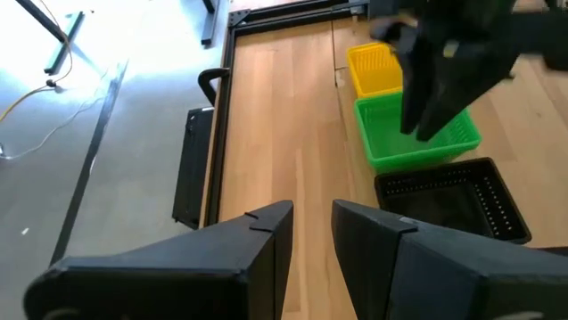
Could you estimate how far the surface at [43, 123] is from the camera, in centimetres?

222.1 cm

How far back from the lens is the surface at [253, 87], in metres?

0.705 m

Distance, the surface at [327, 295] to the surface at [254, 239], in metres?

0.439 m

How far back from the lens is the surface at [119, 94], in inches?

87.3 in

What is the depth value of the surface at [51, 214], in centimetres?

176.9 cm

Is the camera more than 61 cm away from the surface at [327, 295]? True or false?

False

